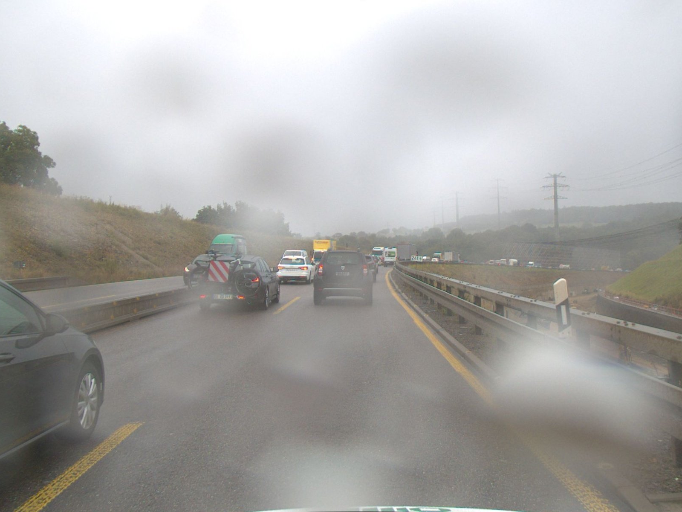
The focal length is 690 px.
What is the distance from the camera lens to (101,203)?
72688mm

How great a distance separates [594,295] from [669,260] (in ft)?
2.86

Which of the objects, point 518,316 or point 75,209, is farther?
point 75,209

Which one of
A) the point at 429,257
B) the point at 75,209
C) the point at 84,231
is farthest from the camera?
the point at 75,209

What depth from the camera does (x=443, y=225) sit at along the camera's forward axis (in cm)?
3137

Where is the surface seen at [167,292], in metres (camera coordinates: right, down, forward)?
(-4.18, 0.83, 16.76)

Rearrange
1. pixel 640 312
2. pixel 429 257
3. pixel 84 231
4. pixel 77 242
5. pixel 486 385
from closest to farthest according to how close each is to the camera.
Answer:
1. pixel 640 312
2. pixel 486 385
3. pixel 429 257
4. pixel 77 242
5. pixel 84 231

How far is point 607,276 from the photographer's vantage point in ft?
21.5

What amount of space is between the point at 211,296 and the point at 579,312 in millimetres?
11723

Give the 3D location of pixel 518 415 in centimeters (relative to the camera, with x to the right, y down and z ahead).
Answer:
(171, 146, 659)

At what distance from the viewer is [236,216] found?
17.0 m

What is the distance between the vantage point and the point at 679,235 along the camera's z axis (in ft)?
21.0

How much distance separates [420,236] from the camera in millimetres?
31381

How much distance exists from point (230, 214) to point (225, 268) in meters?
1.27

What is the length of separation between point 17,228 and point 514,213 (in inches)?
1827

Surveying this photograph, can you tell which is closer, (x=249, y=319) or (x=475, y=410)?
(x=475, y=410)

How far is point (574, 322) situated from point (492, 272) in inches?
35.8

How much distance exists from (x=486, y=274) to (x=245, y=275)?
1100 cm

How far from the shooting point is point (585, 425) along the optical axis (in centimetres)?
625

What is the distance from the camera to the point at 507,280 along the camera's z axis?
681 cm

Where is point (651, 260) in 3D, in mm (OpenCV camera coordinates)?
(2956, 39, 6475)

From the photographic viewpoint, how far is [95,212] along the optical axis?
2670 inches

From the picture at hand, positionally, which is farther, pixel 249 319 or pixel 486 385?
pixel 249 319
